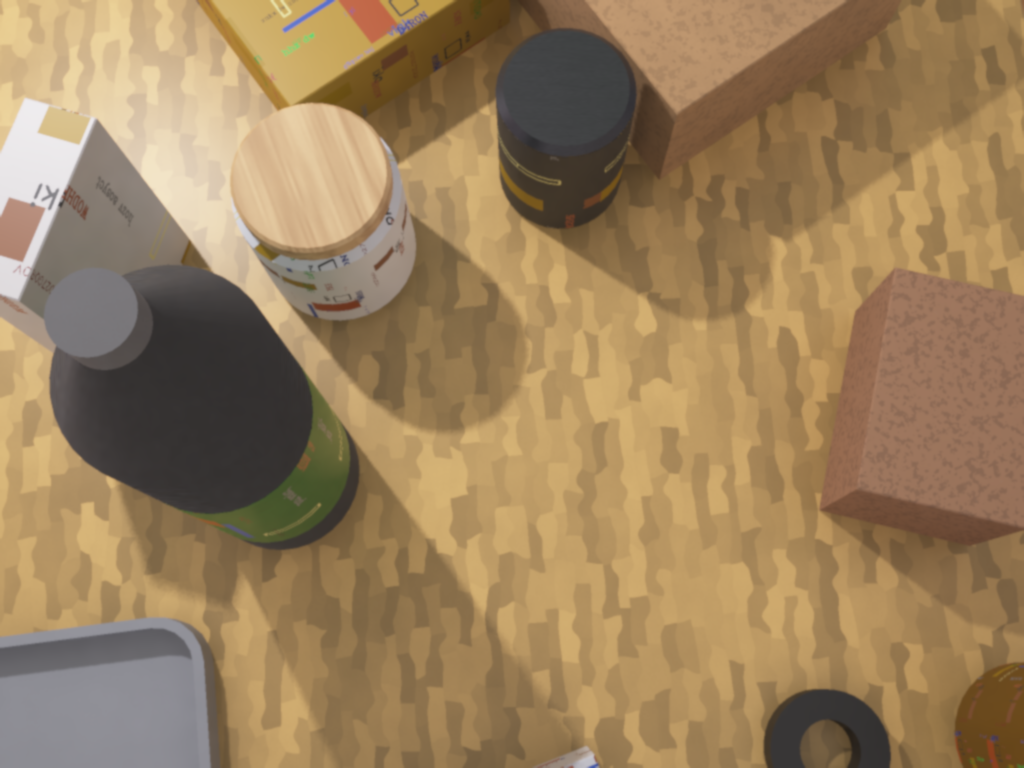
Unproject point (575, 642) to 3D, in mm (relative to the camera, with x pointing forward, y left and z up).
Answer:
(655, -35, -143)

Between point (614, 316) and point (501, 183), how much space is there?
0.345 feet

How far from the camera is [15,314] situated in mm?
572

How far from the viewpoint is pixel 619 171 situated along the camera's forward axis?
675mm

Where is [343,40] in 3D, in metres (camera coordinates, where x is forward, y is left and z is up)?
(0.677, 0.097, 0.197)

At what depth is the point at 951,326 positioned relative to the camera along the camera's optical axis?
2.014 feet

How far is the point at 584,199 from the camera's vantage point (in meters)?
0.671

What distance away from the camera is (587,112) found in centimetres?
61.2

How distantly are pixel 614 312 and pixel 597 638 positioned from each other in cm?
19.0

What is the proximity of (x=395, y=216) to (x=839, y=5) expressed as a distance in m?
0.271

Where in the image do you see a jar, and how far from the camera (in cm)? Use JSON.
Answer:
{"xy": [324, 210], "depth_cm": 59.8}

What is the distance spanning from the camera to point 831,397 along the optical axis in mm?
687

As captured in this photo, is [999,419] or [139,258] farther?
[139,258]

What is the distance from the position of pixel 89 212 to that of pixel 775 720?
17.22 inches

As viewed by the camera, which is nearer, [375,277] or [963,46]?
[375,277]

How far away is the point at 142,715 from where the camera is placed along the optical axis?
0.645 m

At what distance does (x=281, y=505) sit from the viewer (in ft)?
1.807

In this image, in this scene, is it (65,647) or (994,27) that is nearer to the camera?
(65,647)
